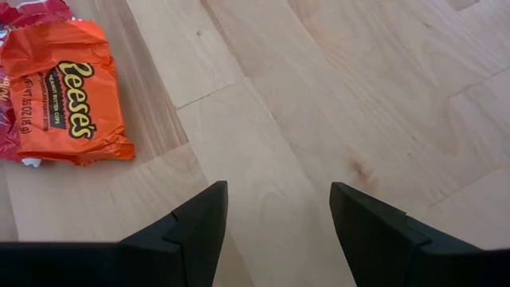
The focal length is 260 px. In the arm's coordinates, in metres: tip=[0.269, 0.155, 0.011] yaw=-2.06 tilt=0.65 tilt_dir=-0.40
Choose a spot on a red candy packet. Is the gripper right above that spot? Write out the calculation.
Red candy packet: at (34, 14)
Spot straight below the gripper: (281, 194)
Offset right in the picture ≈ -0.130 m
Offset up in the picture ≈ 0.091 m
Picture right, in the arm's axes = (cos(yaw), sin(yaw)) = (cos(-2.06), sin(-2.06)) = (-0.470, -0.883)
Picture up, in the arm's axes = (-sin(yaw), cos(yaw)) = (0.883, -0.470)
Move = offset right × picture right + offset up × picture up = -0.130 × (-0.470, -0.883) + 0.091 × (0.883, -0.470) = (0.141, 0.072) m
Target = tip + move = (0.269, 0.155) + (0.141, 0.072) = (0.410, 0.227) m
Length of the move = √(0.141² + 0.072²) = 0.158 m
Lined up (within 0.02 m)? 0.158 ≥ 0.02, so no
